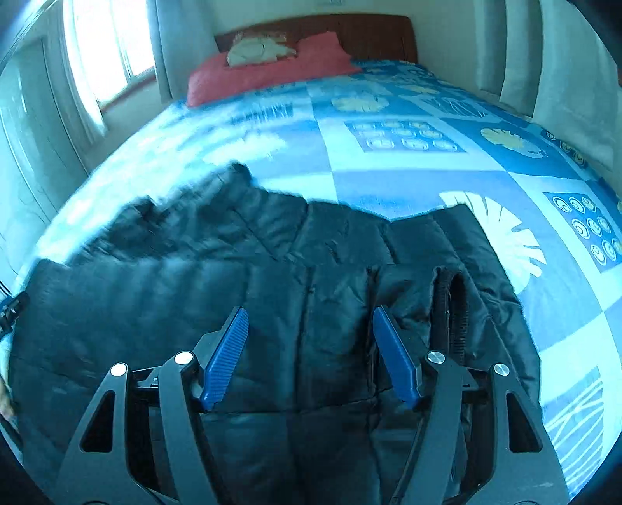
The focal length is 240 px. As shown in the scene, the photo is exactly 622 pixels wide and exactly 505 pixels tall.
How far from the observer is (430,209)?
0.662 feet

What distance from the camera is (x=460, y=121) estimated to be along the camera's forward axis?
0.361m

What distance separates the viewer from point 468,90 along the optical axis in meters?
0.615

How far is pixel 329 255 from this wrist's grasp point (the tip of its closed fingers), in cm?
4.6

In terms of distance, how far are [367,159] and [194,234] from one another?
0.211m

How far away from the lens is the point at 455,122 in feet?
1.175

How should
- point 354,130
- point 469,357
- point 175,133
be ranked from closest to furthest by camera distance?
point 469,357 < point 354,130 < point 175,133

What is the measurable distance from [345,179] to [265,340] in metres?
0.187

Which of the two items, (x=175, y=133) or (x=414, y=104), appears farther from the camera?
(x=175, y=133)

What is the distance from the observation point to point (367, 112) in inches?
16.02

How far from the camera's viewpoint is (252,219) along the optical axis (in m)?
0.196

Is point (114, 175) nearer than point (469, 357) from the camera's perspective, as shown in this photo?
No

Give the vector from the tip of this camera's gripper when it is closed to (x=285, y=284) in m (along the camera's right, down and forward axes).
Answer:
(-0.017, -0.016, 0.010)

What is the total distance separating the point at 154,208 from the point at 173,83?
55.27 inches

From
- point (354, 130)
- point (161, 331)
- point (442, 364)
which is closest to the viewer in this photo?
point (442, 364)

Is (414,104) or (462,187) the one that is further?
(414,104)

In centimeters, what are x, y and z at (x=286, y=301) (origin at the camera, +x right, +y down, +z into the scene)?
(-1.4, 2.9, 13.3)

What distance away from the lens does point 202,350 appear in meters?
0.077

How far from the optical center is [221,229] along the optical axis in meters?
0.196

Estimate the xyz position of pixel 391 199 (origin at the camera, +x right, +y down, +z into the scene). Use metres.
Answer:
(0.076, -0.049, 0.217)

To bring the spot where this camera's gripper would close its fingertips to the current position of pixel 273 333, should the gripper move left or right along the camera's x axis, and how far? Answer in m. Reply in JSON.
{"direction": "left", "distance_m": 0.022}

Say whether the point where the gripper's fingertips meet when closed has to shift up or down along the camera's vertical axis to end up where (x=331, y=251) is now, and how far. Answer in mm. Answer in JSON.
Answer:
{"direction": "up", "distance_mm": 36}

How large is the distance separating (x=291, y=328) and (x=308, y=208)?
4.16 inches

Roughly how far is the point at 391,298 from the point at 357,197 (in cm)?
12.6

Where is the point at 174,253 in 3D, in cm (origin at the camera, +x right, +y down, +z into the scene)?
(-12.0, 0.3, 18.6)

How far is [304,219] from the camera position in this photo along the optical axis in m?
0.188

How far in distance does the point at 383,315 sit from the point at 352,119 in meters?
0.384
